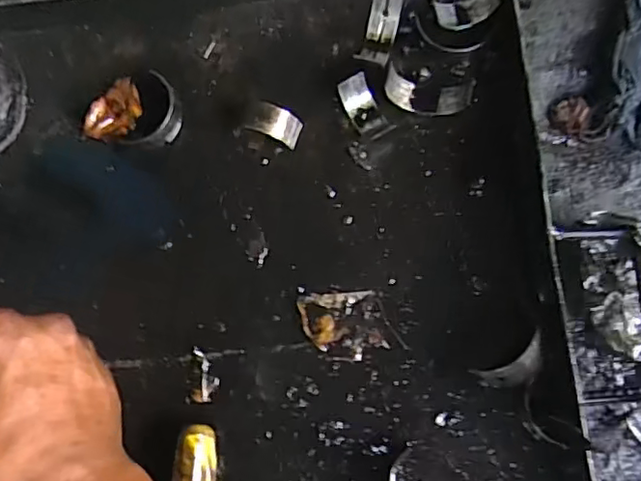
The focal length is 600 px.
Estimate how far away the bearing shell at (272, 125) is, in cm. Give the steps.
Endpoints: (247, 110), (300, 135)
True span ≈ 5.0 cm
Span in the image = √((300 - 247)² + (135 - 110)²) = 59 px
Depth = focal length · true span / span in the image = 600 · 5.0 / 59 = 50.8 cm
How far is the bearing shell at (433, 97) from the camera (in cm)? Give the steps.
Endpoints: (384, 83), (471, 102)
True span ≈ 7.5 cm
Span in the image = √((471 - 384)² + (102 - 83)²) = 89 px
Depth = focal length · true span / span in the image = 600 · 7.5 / 89 = 50.6 cm
